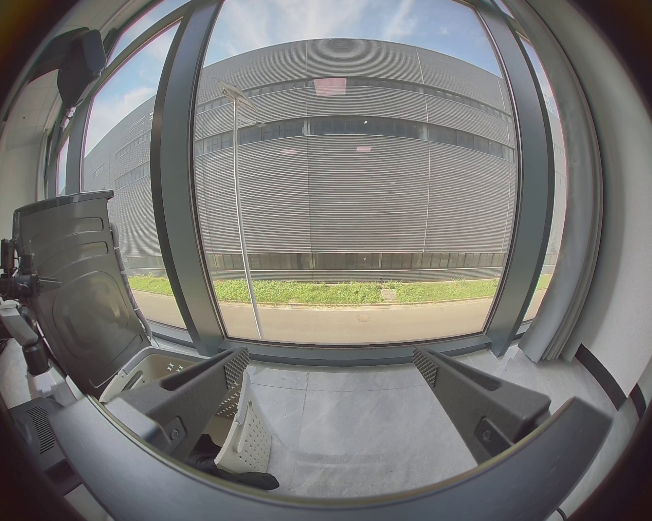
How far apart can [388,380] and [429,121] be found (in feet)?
3.662

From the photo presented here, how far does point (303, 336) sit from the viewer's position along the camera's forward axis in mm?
867

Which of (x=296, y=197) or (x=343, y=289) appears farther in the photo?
(x=343, y=289)

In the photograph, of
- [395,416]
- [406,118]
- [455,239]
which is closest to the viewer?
[395,416]

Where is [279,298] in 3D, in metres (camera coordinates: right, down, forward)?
(-0.236, 0.190, 0.856)

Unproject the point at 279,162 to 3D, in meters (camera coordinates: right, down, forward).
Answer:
(-0.196, -0.408, 0.670)

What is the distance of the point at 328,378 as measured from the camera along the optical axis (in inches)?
25.82

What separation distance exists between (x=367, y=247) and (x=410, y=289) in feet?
1.044

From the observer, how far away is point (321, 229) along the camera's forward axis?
28.83 inches

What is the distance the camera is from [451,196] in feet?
2.202

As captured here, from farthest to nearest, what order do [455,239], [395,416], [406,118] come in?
[455,239], [406,118], [395,416]

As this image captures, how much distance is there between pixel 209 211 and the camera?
0.693 metres

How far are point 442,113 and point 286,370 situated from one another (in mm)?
1350

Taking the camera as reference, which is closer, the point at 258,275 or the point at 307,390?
the point at 307,390

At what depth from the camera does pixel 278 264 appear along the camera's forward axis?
809mm

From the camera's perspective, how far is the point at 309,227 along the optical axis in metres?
0.730

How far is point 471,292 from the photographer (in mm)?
794

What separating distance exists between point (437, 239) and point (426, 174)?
29.3 cm

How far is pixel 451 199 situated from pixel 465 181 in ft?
0.399

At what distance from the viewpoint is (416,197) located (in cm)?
68.3

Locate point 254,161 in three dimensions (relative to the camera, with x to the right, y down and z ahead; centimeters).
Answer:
(-31.1, -42.9, 67.1)

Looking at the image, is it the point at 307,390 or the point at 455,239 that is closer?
the point at 307,390

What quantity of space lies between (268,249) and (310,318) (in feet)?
1.279
